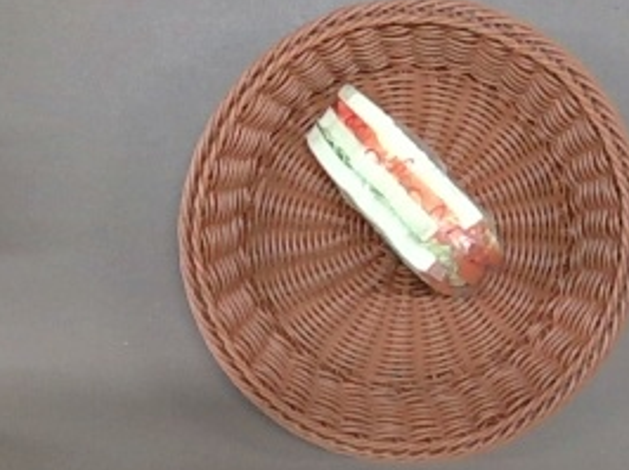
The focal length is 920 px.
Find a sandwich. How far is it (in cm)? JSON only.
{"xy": [400, 192], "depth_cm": 52.6}
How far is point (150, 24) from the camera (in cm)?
61.3
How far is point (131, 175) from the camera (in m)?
0.628
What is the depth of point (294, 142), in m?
0.611
